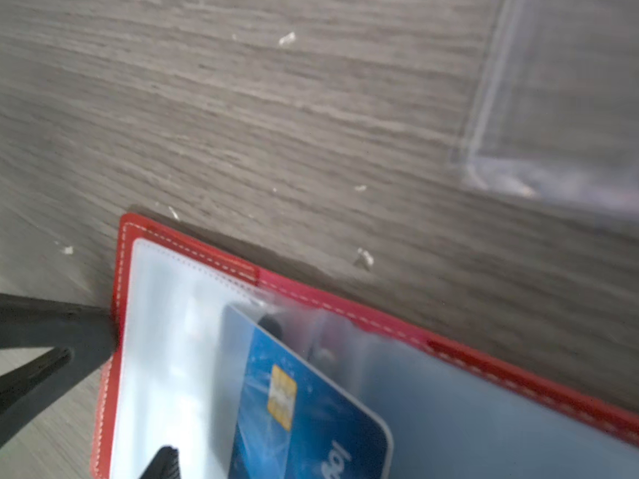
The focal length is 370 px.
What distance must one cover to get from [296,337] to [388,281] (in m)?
0.03

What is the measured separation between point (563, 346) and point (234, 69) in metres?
0.09

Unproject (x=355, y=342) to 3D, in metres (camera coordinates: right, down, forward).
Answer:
(0.008, 0.023, 0.092)

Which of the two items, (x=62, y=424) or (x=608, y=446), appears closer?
(x=608, y=446)

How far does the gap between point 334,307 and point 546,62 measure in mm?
60

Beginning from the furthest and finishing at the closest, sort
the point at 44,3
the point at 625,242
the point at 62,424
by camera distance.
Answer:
the point at 62,424 > the point at 44,3 > the point at 625,242

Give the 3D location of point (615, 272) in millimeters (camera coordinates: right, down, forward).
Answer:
(50, 6, 75)

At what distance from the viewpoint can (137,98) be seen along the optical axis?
11.1 centimetres

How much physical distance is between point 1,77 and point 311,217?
151mm

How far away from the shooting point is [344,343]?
9.3 centimetres

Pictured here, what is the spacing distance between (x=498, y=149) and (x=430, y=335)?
0.04m

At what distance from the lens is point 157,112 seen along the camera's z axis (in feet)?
0.35

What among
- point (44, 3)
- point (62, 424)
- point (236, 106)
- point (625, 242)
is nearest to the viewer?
point (625, 242)

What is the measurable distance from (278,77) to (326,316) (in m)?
0.06

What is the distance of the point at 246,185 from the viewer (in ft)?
0.33

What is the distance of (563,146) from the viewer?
74 millimetres

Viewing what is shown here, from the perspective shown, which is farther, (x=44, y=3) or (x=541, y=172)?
(x=44, y=3)

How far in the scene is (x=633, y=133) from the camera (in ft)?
0.23

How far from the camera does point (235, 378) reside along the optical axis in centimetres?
10.1

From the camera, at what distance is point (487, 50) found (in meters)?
0.08

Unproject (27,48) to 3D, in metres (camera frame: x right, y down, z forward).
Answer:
(-0.114, -0.070, 0.129)

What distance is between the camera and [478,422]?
0.08 m

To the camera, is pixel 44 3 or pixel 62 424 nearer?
pixel 44 3
